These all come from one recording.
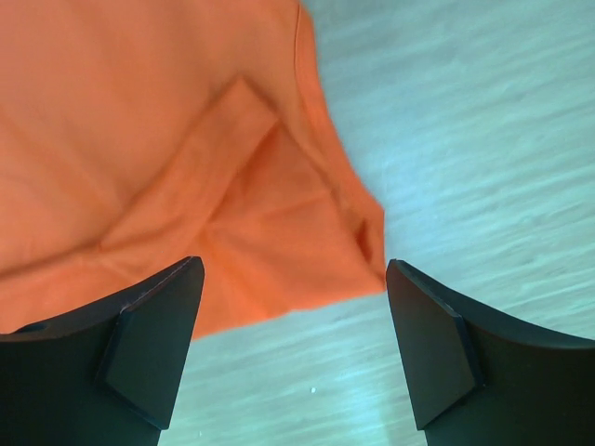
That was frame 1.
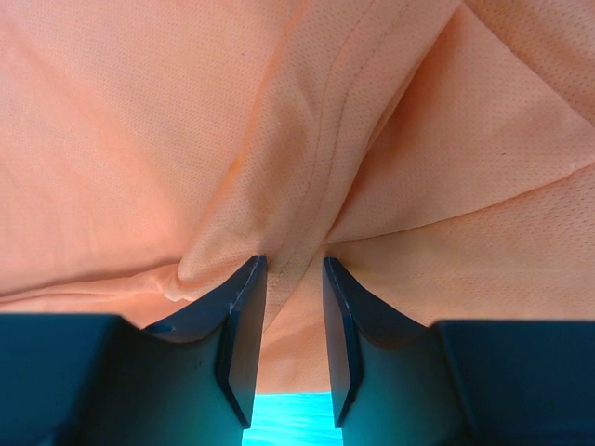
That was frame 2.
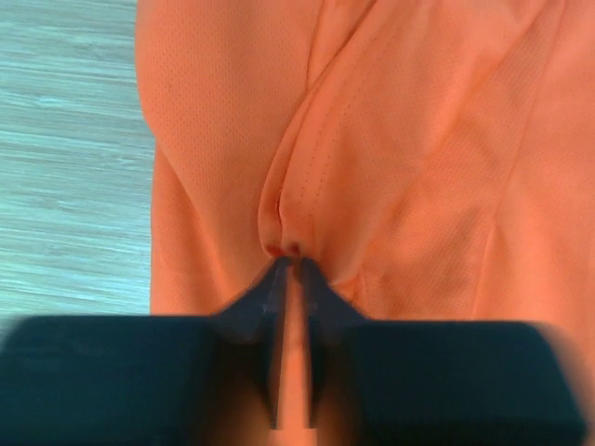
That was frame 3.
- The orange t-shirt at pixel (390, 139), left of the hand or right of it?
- right
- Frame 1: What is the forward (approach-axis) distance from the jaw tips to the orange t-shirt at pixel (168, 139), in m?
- 0.119 m
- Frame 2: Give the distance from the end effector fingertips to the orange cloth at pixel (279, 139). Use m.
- 0.053 m
